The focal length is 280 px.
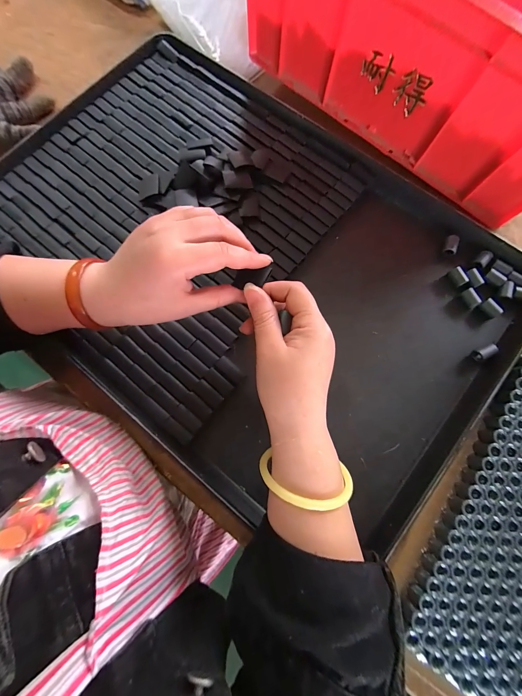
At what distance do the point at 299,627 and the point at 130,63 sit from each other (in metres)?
0.628

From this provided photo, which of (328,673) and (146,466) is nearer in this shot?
(328,673)

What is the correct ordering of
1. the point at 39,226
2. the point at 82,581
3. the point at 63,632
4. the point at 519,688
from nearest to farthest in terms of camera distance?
1. the point at 63,632
2. the point at 82,581
3. the point at 519,688
4. the point at 39,226

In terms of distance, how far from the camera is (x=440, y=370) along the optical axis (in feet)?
0.988

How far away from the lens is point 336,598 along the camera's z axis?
180 millimetres

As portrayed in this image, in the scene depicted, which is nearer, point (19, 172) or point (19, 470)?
point (19, 470)

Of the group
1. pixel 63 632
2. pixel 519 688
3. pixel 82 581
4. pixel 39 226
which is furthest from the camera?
pixel 39 226

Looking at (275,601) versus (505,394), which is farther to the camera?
(505,394)

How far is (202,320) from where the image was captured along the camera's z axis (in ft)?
0.997

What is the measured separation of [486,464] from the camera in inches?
10.29

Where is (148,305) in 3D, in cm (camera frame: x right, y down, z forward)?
(-8.7, -3.2, 21.7)

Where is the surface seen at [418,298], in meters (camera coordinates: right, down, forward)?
(0.179, -0.056, 0.322)

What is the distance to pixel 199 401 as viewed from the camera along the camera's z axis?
11.28 inches

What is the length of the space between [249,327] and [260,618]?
20.6 centimetres

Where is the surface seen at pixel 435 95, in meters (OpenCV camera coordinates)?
(0.174, -0.252, 0.283)

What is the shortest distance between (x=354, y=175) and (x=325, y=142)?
0.058 metres

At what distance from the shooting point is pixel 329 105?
1.164 feet

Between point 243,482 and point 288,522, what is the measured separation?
0.299 feet

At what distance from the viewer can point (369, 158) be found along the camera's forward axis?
0.341 m

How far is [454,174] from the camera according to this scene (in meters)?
0.322

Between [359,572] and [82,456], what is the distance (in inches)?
8.78

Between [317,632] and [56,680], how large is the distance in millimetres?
138

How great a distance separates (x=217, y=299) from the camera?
0.786 ft
